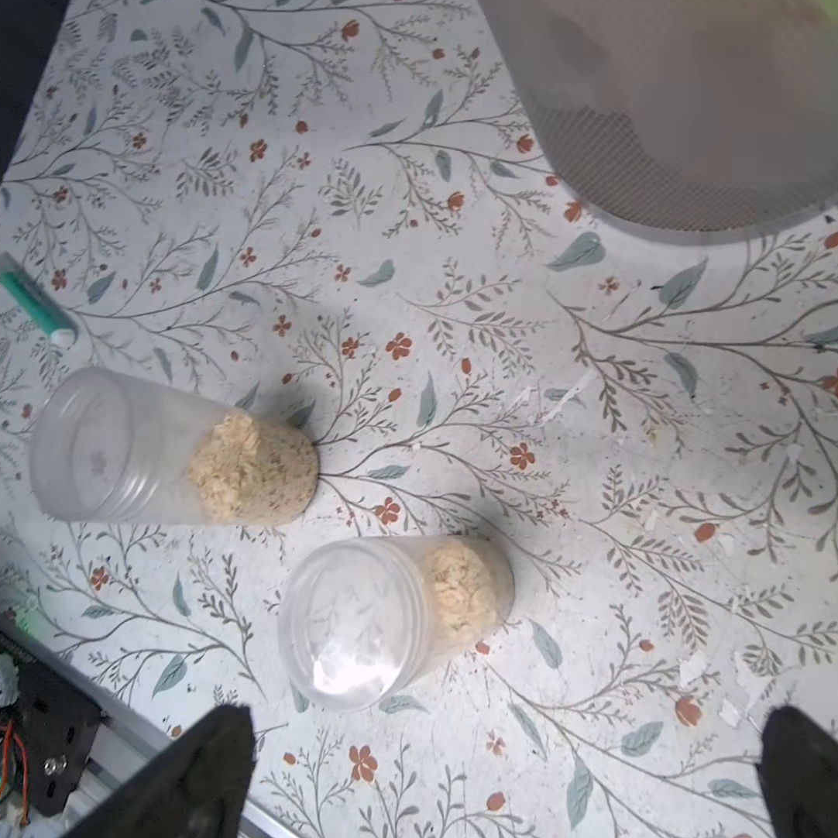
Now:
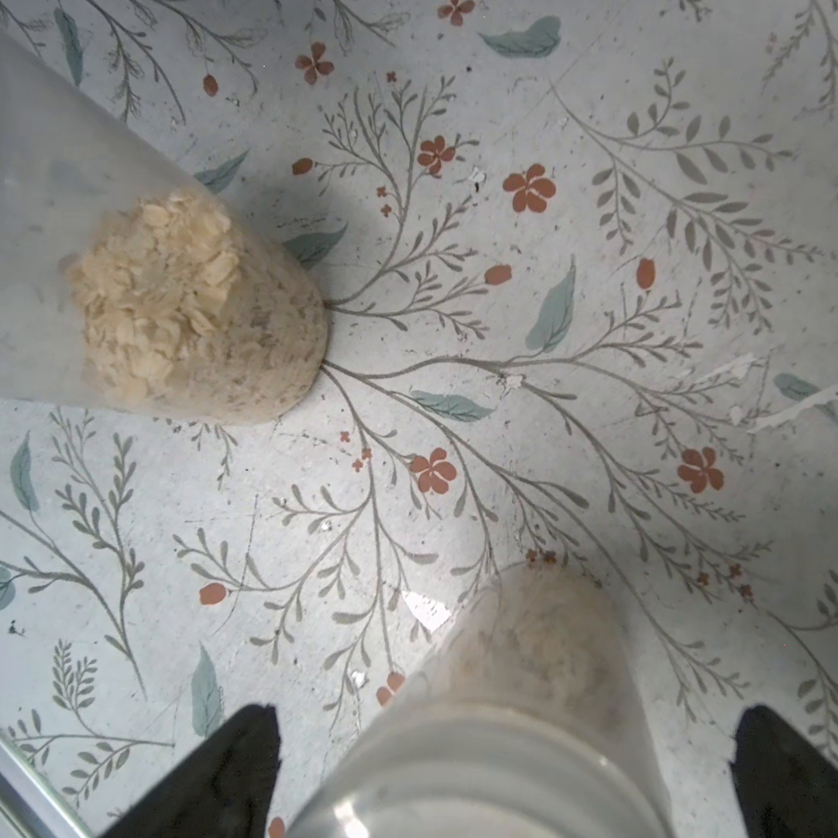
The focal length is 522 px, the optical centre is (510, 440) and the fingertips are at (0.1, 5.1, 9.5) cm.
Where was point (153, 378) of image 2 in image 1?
[232, 500]
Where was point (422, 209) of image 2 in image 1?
[349, 376]
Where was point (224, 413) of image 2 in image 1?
[271, 514]
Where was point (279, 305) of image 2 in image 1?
[284, 450]
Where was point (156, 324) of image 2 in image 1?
[229, 476]
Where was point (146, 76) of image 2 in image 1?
[203, 363]
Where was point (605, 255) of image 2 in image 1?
[444, 364]
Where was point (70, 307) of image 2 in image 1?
[191, 485]
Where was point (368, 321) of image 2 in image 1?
[336, 444]
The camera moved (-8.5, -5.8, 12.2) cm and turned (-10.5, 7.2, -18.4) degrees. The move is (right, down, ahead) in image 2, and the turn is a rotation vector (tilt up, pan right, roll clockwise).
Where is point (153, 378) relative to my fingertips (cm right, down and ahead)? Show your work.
In image 1: (232, 500)
Lens distortion: small, but non-square pixels can throw off triangulation
Depth ≈ 12.9 cm
Right of the camera = (x - centre x) * depth / focal length = (153 - 510) * 12.9 / 522 = -8.8 cm
Down from the camera = (y - centre y) * depth / focal length = (378 - 440) * 12.9 / 522 = -1.5 cm
Offset = (right, down, depth) - fingertips = (-8.8, -1.5, 12.9) - (0.1, 5.1, 9.5) = (-8.9, -6.6, 3.4) cm
Would closing now pinch that exact spot? no
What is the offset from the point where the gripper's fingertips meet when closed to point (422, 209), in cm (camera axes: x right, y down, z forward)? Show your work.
In image 1: (349, 376)
Lens distortion: small
With the camera's turn undone = (349, 376) rotated by (10.5, -7.2, 18.4) degrees = (313, 207)
Parallax in x = 313 - 422 = -109 px
Pixels from centre = 313 - 510 = -197 px
Depth = (focal length * move right - pixels from centre * move ahead) / parallax = (522 * (-8.5) - (-197) * 12.2) / (-109) = (-4437 - (-2403.4)) / (-109) = -2033.6 / (-109) = 18.7 cm
Right of the camera ≈ -3.2 cm
Down from the camera ≈ -7.7 cm
Offset = (right, down, depth) - fingertips = (-3.2, -7.7, 18.7) - (0.1, 5.1, 9.5) = (-3.3, -12.8, 9.2) cm
Would closing now pinch that exact spot? no
